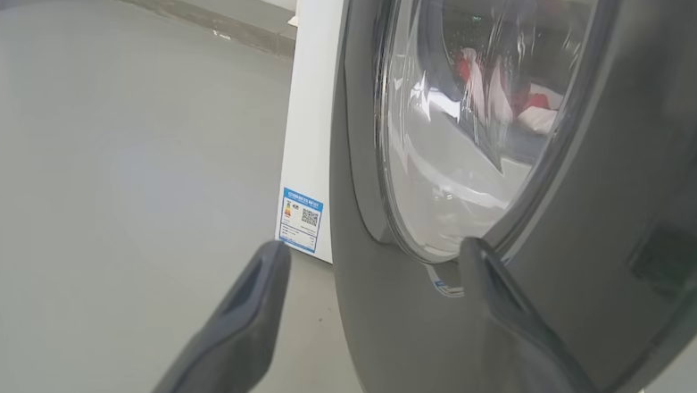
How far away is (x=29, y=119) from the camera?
95.0 centimetres

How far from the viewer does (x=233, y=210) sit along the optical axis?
829 millimetres

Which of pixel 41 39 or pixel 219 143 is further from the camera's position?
pixel 41 39

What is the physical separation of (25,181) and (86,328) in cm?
36.6

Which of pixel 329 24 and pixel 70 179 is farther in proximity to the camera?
pixel 70 179

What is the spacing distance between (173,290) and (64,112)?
590 millimetres

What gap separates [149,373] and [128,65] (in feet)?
3.12

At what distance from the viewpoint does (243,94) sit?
120.7cm

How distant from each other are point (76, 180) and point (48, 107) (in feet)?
0.98

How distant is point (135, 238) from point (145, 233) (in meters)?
0.02

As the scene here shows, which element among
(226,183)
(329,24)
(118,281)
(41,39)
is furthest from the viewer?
(41,39)

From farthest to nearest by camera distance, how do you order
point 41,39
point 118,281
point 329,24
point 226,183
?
point 41,39
point 226,183
point 118,281
point 329,24

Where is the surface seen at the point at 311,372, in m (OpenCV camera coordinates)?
(-0.050, 0.244, 0.594)

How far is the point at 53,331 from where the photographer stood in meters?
0.58

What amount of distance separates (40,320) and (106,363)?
120 mm

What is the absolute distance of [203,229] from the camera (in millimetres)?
775

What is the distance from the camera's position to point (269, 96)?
121.8 cm

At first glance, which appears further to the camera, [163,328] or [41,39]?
[41,39]

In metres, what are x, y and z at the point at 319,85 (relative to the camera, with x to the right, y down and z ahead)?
(-0.036, -0.141, 0.563)

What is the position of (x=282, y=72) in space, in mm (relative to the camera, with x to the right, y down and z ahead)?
(-199, -376, 1358)

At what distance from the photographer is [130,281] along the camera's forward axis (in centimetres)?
66.3

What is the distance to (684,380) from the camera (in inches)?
26.94

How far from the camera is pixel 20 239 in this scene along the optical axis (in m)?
0.69
